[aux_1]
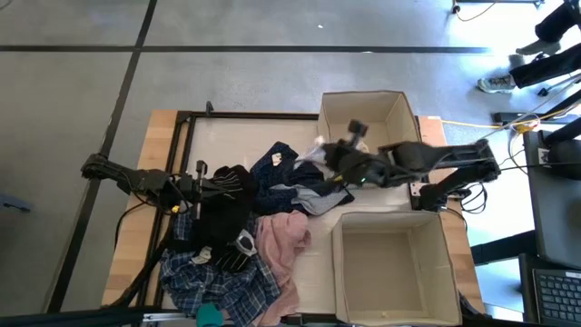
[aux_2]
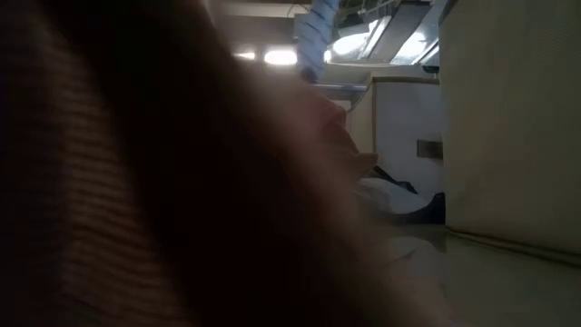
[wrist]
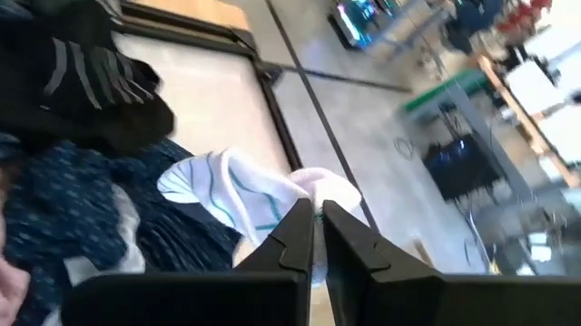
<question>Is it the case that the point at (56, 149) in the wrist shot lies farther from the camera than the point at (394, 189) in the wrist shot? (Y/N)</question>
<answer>N</answer>
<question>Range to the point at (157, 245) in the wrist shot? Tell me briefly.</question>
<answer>The depth is 0.36 m.</answer>
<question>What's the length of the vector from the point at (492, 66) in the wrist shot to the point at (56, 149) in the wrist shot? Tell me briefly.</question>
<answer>About 3.19 m apart.</answer>
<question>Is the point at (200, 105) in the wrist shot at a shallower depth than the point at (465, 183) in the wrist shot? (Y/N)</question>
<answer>Y</answer>
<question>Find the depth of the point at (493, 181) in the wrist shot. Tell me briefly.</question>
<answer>About 2.45 m.</answer>
